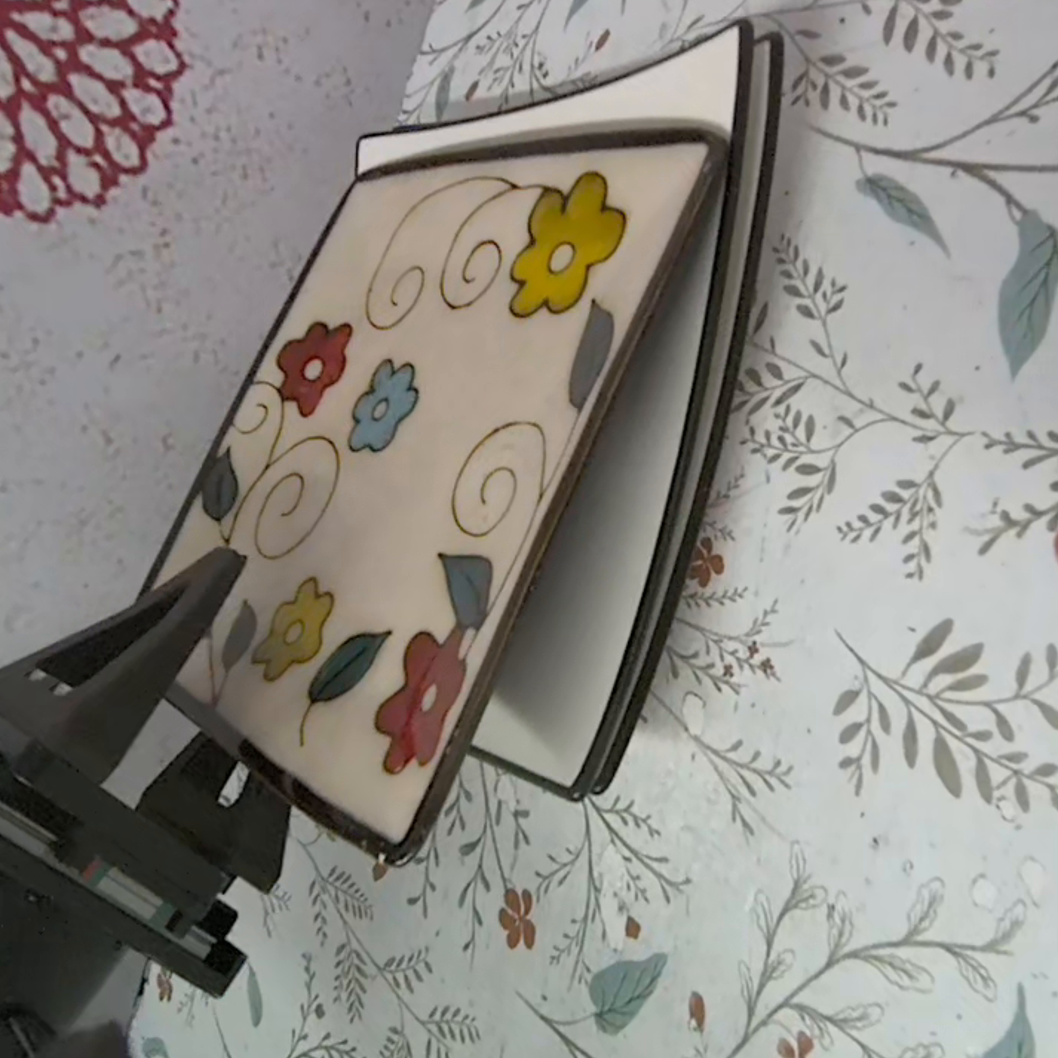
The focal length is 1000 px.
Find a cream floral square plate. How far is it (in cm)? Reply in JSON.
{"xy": [407, 442], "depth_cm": 33.4}
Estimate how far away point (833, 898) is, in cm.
25.2
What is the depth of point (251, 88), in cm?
52.3
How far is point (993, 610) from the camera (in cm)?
23.9
